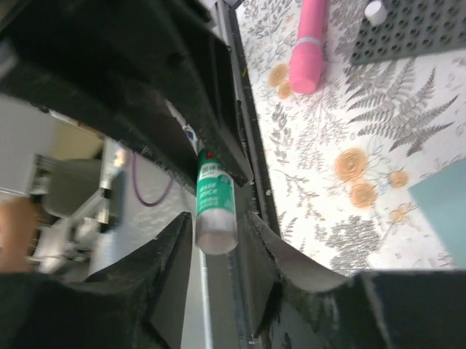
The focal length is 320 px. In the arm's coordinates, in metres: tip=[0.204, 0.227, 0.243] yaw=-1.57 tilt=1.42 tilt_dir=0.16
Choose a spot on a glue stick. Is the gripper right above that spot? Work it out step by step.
Glue stick: at (215, 222)
Spot straight below the gripper: (217, 216)
Error right in the picture ≈ 0.004 m
Error up in the picture ≈ -0.005 m
Picture right, in the arm's axes = (cos(yaw), sin(yaw)) = (cos(-1.57), sin(-1.57)) = (0.001, -1.000)
Picture up, in the arm's axes = (-sin(yaw), cos(yaw)) = (1.000, 0.001)
Move = error right × picture right + error up × picture up = 0.004 × (0.001, -1.000) + (-0.005) × (1.000, 0.001) = (-0.005, -0.004) m
Goal = tip + move = (0.204, 0.227) + (-0.005, -0.004) = (0.199, 0.223) m
Distance to move = √((-0.005)² + (-0.004)²) = 0.006 m
Lined up (within 0.02 m)? 0.006 < 0.02, so yes
